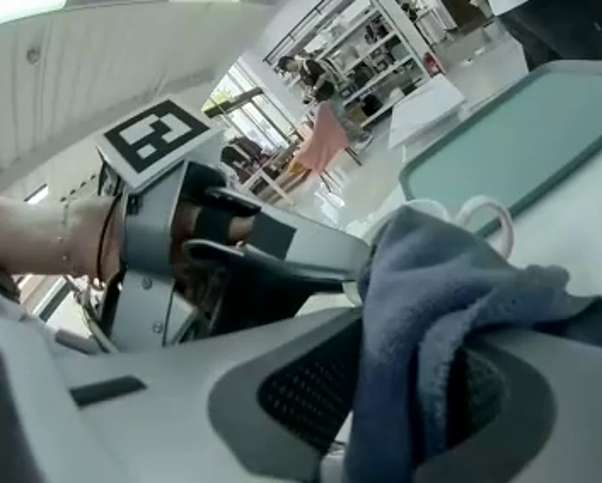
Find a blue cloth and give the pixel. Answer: <428, 290>
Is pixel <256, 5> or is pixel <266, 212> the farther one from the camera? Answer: pixel <256, 5>
